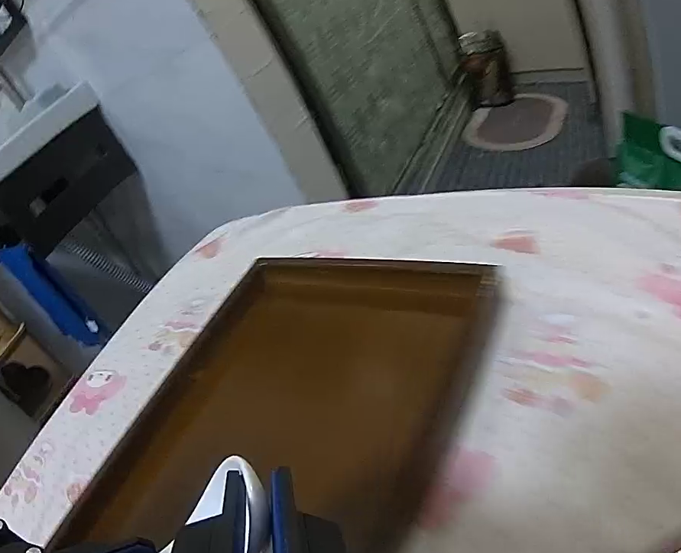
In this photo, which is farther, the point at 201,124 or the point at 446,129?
the point at 446,129

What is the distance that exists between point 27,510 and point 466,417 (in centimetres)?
31.8

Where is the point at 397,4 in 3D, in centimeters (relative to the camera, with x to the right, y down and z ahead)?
(23.4, -95.5, 143.6)

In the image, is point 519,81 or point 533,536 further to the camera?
point 519,81

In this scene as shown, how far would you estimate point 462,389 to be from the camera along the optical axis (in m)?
0.229

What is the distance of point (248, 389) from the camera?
0.888 feet

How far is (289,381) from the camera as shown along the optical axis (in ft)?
0.870

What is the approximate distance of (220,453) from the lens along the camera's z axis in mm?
239

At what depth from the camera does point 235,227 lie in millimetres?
458

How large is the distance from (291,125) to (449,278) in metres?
0.695

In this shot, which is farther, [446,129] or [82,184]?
[446,129]

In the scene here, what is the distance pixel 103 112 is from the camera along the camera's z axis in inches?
36.53

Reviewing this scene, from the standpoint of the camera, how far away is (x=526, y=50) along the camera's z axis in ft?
6.078

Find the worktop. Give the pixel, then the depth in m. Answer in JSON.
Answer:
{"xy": [640, 379], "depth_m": 0.194}

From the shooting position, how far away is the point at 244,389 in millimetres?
271

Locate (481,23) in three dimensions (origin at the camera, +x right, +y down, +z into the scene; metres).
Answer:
(0.677, -1.166, 1.854)

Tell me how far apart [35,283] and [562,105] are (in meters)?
1.956

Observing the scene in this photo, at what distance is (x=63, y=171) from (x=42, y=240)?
161mm
